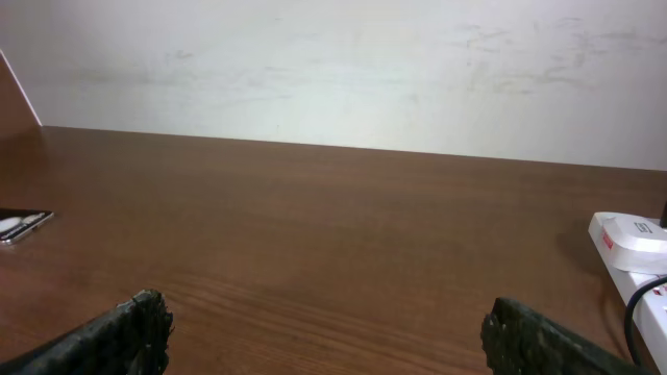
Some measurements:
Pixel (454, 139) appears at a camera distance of 0.585m.
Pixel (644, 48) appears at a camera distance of 0.454m.
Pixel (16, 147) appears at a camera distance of 0.760m.
